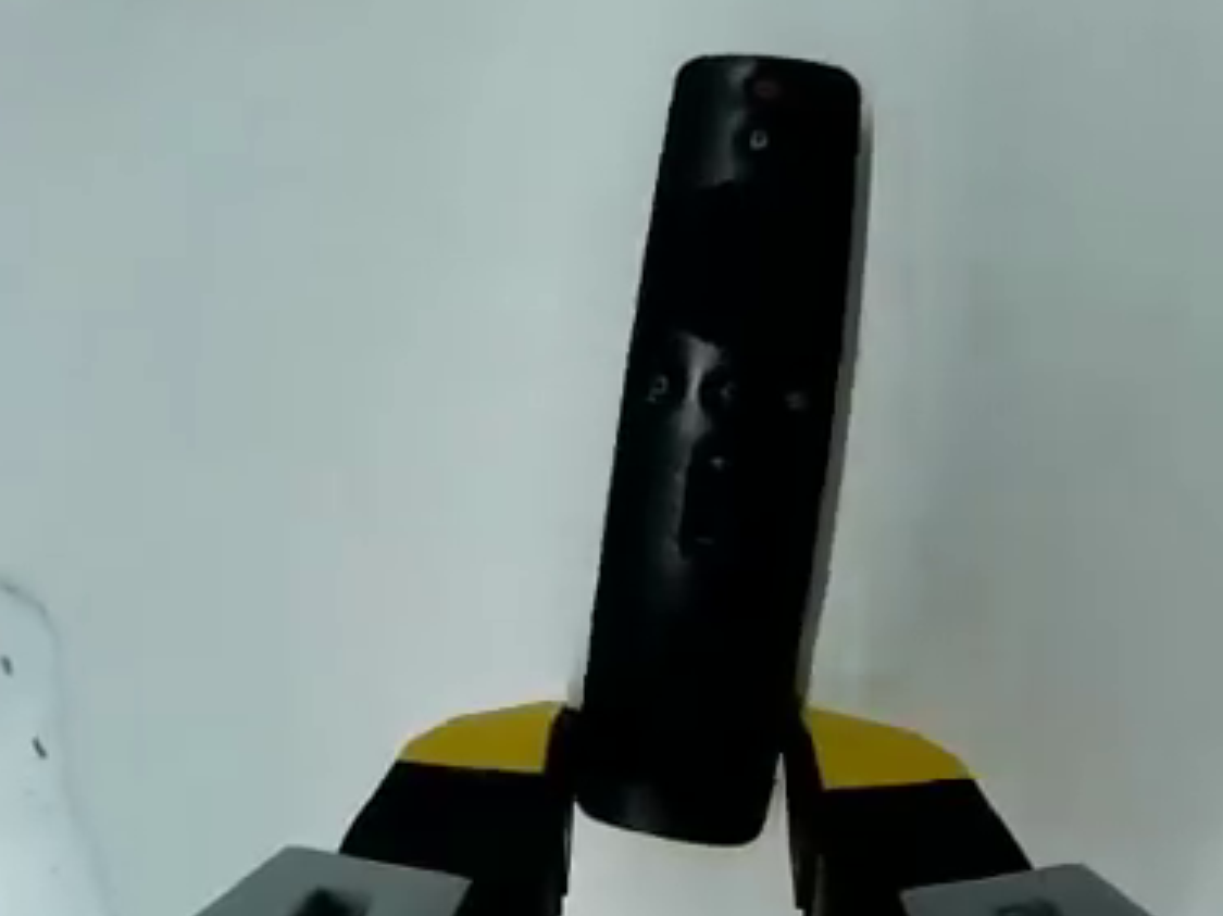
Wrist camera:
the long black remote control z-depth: 4.4 inches
